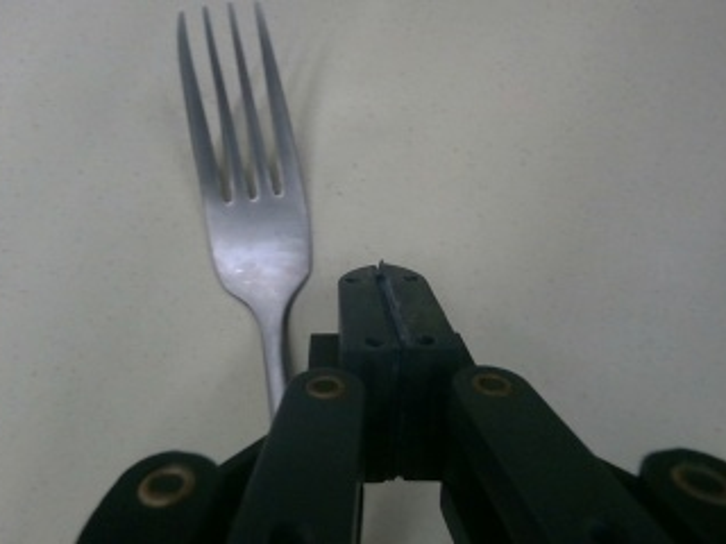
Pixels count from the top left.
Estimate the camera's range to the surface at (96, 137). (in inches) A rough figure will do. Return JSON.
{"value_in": 5}

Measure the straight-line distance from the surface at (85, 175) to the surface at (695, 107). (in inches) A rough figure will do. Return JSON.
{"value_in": 6}

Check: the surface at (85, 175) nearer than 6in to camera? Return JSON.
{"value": true}

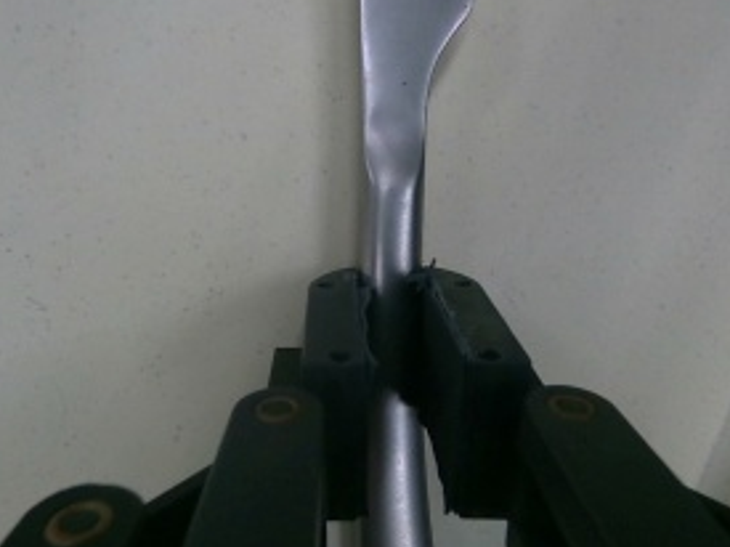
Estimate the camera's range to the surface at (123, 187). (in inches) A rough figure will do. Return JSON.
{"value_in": 4}

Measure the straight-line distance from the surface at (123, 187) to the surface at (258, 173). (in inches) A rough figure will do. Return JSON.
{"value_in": 1}

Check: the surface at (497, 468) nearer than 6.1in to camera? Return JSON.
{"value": true}

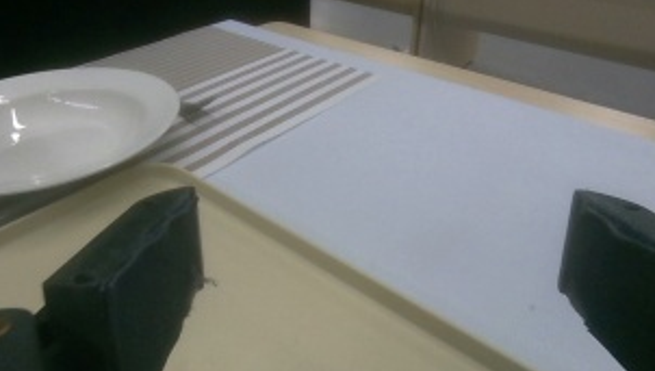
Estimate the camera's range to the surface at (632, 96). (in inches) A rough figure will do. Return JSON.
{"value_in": 60}

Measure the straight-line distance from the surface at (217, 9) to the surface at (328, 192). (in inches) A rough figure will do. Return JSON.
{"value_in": 28}

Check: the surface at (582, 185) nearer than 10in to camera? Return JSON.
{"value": false}

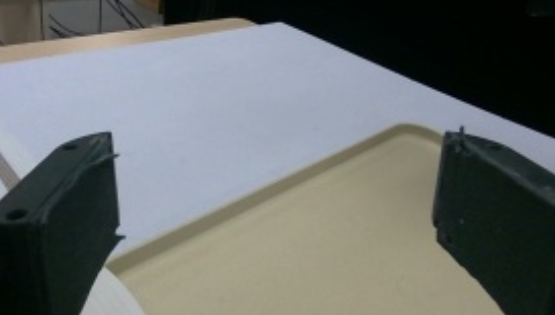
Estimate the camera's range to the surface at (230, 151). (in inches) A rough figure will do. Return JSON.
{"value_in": 15}

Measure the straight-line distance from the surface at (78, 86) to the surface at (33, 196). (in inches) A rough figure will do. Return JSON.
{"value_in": 16}

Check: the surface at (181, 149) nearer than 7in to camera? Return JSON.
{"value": false}

